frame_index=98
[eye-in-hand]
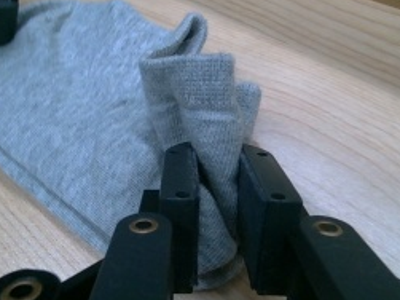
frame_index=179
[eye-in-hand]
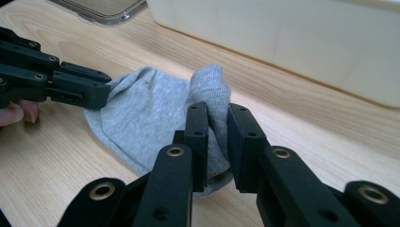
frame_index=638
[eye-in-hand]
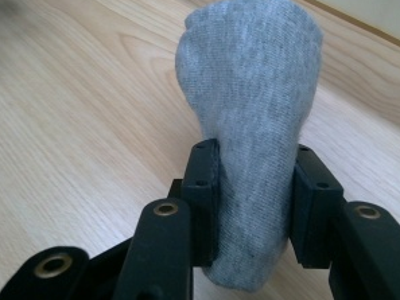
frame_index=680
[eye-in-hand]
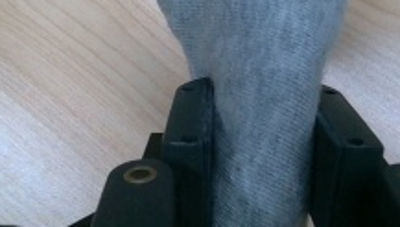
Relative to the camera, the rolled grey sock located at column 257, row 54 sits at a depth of 8.2 cm.
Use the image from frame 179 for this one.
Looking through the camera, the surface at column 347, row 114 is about 15.6 cm away.
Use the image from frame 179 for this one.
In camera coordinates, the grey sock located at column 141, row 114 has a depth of 17.4 cm.
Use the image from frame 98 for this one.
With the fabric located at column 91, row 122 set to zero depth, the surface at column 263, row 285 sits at -4.6 cm.
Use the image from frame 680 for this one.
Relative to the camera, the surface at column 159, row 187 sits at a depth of 6.9 cm.
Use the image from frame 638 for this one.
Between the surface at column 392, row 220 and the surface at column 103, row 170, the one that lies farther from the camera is the surface at column 103, row 170.
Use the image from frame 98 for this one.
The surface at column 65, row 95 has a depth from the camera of 13.6 cm.
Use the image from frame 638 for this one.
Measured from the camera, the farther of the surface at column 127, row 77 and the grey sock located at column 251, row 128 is the surface at column 127, row 77.
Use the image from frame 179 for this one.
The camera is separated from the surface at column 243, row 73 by 19.2 cm.
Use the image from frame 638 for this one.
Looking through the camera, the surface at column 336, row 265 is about 6.9 cm away.
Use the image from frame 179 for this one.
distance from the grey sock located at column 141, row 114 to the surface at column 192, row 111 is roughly 9.1 cm
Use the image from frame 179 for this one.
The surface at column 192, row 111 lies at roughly 9.5 cm from the camera.
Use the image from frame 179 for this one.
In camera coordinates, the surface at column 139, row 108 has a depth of 17.7 cm.
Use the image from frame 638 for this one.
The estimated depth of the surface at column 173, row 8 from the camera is 18.6 cm.
